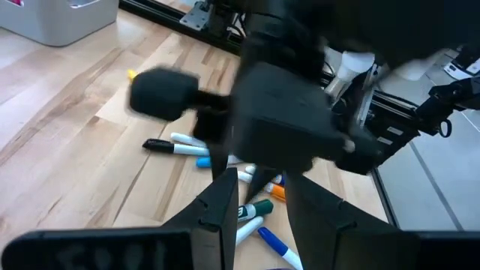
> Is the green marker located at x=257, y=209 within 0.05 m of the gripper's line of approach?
No.
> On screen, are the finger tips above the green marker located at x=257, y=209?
Yes.
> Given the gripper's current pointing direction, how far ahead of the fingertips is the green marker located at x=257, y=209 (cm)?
14.5
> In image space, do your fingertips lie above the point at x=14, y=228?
Yes.
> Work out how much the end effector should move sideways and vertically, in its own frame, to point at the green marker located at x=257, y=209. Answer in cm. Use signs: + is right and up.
(0.8, -12.3)
